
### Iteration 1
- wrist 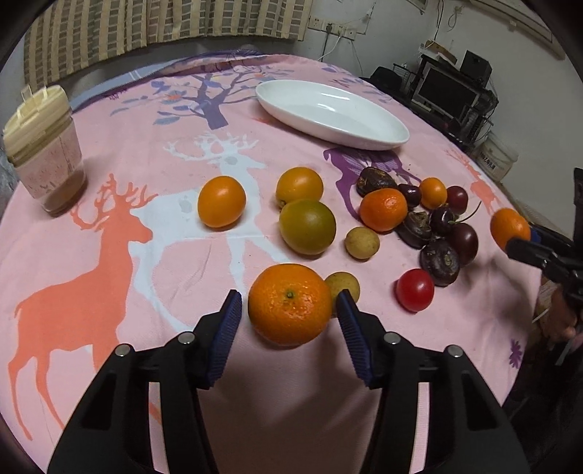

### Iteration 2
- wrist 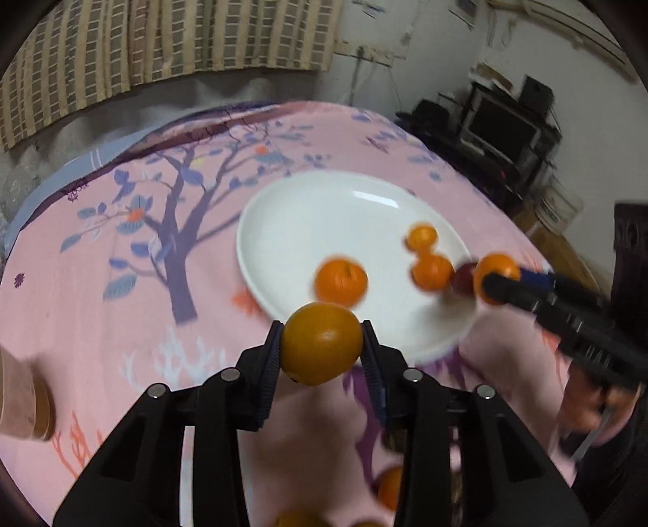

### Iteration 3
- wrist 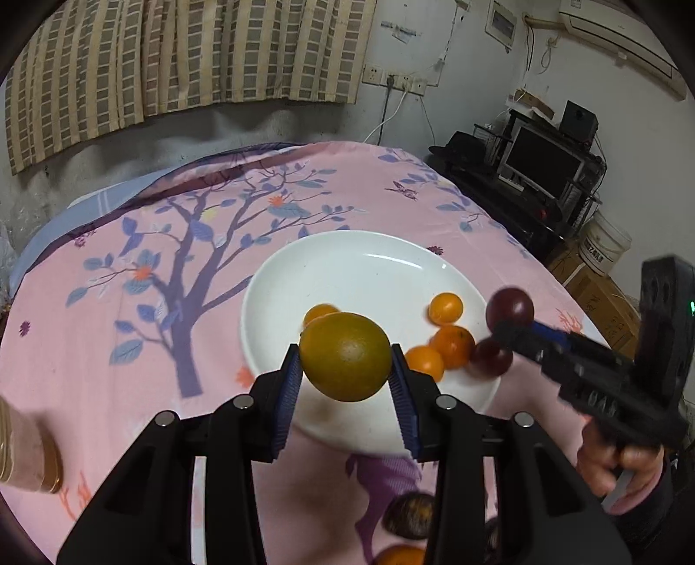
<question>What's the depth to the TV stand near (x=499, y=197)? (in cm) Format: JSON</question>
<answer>{"value_cm": 95.4}</answer>
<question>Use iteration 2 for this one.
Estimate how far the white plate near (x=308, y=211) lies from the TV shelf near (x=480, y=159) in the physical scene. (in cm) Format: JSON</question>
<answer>{"value_cm": 107.9}</answer>
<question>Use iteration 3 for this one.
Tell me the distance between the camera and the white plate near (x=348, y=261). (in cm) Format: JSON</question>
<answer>{"value_cm": 31.7}</answer>
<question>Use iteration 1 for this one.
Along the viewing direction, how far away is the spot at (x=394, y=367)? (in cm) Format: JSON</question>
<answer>{"value_cm": 6.0}</answer>
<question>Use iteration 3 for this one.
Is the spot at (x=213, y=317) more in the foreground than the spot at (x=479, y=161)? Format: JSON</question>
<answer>{"value": true}</answer>
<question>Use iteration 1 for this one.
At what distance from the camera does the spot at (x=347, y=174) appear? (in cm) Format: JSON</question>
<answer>{"value_cm": 23.5}</answer>
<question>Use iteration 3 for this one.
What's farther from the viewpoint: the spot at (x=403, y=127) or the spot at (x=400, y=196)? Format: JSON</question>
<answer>{"value": "spot at (x=403, y=127)"}</answer>
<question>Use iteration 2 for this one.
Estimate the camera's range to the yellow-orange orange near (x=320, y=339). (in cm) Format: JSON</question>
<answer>{"value_cm": 9.8}</answer>
